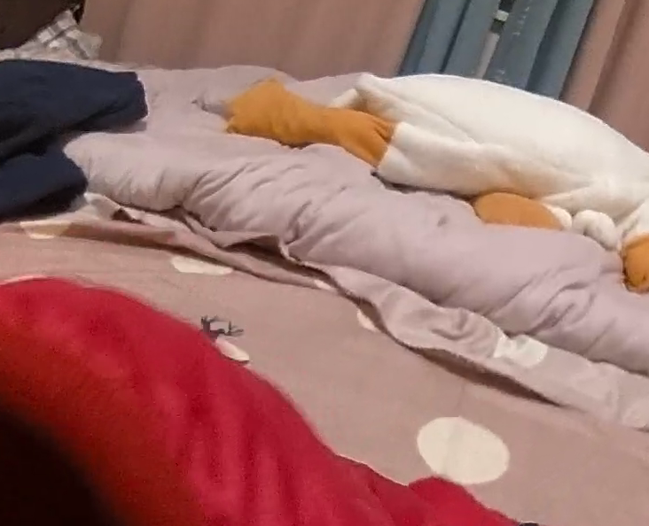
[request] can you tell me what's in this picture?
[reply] it's a bed with a rumpled pale purple quilt, a white and orange plush toy, some dark blue fabric and something red up close, with curtains behind.
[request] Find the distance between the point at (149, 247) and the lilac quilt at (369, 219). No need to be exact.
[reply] 224 millimetres
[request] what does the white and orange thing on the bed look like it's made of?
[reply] it looks like soft, plush fabric.
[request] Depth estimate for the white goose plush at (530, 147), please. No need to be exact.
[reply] 687 millimetres
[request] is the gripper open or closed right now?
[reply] i can't tell, since no gripper jaws are clearly visible in the photo.
